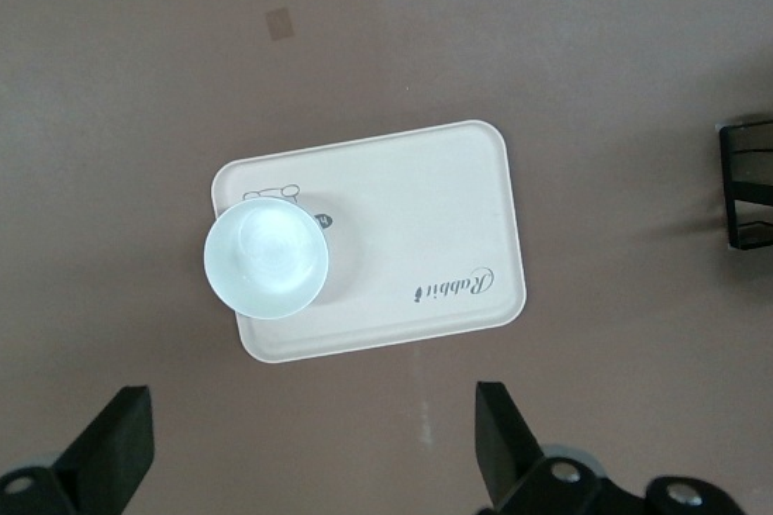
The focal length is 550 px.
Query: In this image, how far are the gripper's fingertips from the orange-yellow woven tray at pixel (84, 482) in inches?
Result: I can't answer that: there isn't an orange-yellow woven tray in the photo.
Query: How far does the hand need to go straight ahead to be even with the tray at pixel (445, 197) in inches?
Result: 16.1 in
